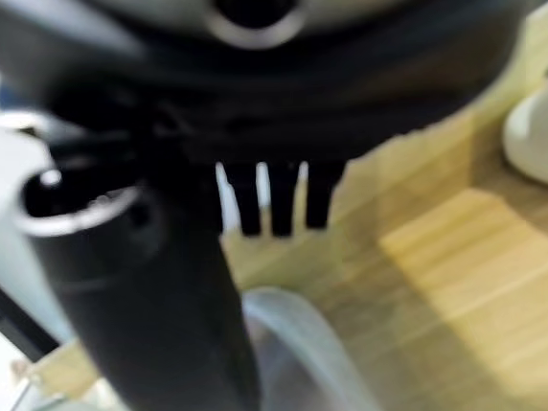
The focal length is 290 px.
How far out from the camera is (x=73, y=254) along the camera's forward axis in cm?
4.7

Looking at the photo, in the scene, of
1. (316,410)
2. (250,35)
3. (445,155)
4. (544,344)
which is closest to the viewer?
(250,35)

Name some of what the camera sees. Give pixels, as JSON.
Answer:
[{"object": "pale slipper", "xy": [295, 357]}]

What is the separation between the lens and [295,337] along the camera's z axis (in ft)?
0.470

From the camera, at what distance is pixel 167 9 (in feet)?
0.136

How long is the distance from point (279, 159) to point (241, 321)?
0.140 ft

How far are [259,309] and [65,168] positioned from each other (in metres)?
0.129

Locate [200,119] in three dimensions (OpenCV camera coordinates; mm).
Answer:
(-13, -15, 51)

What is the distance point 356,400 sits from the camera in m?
0.127

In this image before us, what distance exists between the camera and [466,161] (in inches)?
7.43

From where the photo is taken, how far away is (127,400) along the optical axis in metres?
0.061

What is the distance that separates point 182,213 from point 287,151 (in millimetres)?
26

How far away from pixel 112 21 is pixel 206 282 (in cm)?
4.7

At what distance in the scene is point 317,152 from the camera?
0.066 m

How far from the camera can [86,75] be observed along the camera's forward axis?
0.044m

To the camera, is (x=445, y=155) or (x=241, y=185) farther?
(x=445, y=155)

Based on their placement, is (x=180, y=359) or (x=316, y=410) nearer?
(x=180, y=359)

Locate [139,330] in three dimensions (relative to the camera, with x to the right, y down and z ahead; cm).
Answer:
(-2.5, 2.4, 5.4)
